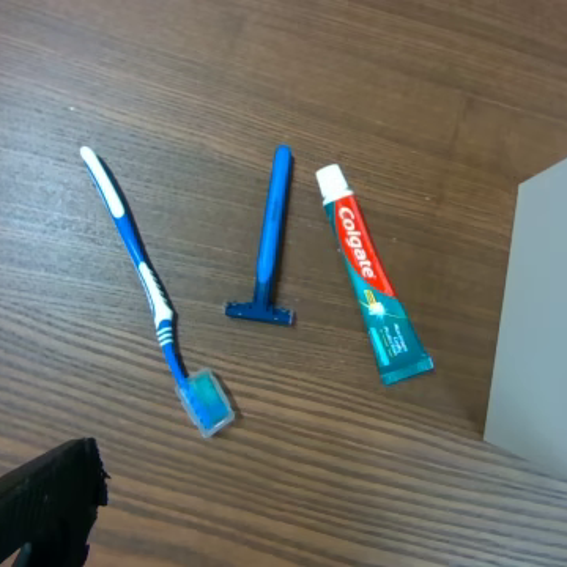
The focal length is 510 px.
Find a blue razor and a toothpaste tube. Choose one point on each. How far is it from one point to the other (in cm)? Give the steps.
Blue razor: pixel (259, 309), depth ≈ 31.6 cm
Toothpaste tube: pixel (402, 356), depth ≈ 32.8 cm
Offset in the image plane ≈ 9.5 cm
Depth offset = 32.8 - 31.6 = 1.2 cm
Total distance = √(offset in the image plane² + depth offset²) = √(9.5² + 1.2²) = 9.6 cm
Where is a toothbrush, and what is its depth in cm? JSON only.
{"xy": [199, 391], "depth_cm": 30.3}
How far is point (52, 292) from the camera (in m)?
0.303
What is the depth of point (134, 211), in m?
0.317
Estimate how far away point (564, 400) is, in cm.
26.4
